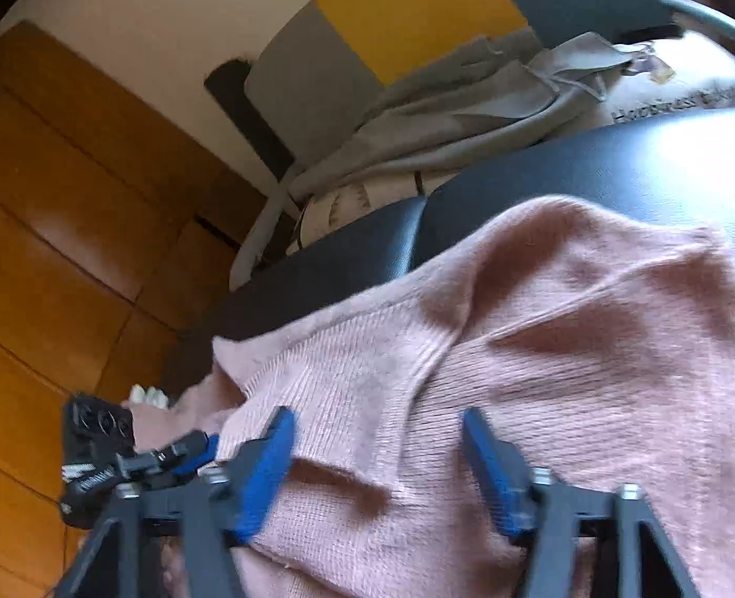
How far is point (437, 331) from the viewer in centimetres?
13.9

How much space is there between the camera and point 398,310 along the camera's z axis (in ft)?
0.507

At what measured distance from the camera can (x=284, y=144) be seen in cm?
91.5

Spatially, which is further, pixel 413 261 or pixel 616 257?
pixel 413 261

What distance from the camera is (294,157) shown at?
0.942 metres

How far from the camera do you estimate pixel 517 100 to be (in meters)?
0.400

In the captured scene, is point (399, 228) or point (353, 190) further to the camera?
point (353, 190)

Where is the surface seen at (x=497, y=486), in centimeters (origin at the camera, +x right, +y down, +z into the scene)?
(3.3, 4.7, 6.6)

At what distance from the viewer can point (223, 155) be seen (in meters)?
1.285

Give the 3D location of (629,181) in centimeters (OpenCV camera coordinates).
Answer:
(16.4, -7.9, 14.3)

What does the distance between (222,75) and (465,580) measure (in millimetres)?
1250

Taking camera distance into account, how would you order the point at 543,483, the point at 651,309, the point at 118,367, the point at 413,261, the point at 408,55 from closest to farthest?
the point at 543,483 < the point at 651,309 < the point at 413,261 < the point at 408,55 < the point at 118,367

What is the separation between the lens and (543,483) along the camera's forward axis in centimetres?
6.1

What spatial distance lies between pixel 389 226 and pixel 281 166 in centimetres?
89.9

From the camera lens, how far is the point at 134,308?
93.2 cm

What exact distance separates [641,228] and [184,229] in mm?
1358

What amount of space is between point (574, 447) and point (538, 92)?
0.505 metres

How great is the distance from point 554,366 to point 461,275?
0.057 metres

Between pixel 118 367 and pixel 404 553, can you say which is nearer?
pixel 404 553

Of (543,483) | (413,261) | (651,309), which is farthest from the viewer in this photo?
(413,261)

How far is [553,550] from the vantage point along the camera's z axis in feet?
0.135

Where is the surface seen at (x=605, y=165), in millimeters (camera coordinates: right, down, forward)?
(162, -96, 162)

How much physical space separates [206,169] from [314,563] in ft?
4.976
